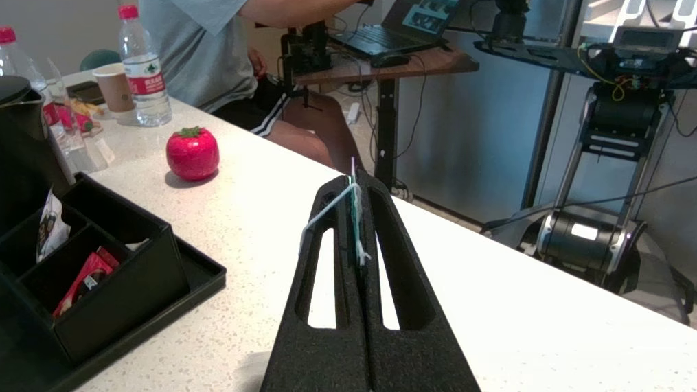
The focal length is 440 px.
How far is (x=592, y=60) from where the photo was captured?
1061mm

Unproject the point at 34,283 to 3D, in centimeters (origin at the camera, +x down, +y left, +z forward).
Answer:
(8.1, 28.7, 38.1)

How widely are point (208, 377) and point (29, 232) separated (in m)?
0.259

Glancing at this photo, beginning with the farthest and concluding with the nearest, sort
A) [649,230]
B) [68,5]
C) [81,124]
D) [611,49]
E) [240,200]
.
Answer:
[68,5] → [649,230] → [611,49] → [81,124] → [240,200]

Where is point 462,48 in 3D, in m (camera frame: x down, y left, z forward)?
(-0.457, -0.351, 1.411)

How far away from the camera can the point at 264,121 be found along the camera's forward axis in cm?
128.8

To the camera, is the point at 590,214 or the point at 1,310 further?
the point at 590,214

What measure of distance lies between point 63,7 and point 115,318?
2.044 metres

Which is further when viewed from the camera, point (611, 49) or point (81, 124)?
point (611, 49)

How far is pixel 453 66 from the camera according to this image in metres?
1.236

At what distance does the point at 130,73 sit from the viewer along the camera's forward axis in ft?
2.591

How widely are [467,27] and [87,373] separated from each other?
52.49 inches

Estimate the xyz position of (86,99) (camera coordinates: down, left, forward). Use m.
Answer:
(-0.224, 0.604, 0.982)

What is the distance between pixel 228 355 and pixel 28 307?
0.552 feet

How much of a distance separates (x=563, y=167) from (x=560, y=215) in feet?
1.566

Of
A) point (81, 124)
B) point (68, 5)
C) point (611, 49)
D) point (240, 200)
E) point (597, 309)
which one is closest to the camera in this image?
point (597, 309)

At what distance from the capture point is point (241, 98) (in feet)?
4.518

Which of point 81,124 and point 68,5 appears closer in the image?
point 81,124

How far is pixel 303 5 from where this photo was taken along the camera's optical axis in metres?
1.136

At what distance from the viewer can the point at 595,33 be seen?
1362 mm

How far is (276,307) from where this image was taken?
1.393ft

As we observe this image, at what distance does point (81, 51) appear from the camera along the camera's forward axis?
1945 mm

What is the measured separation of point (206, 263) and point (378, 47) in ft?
3.514
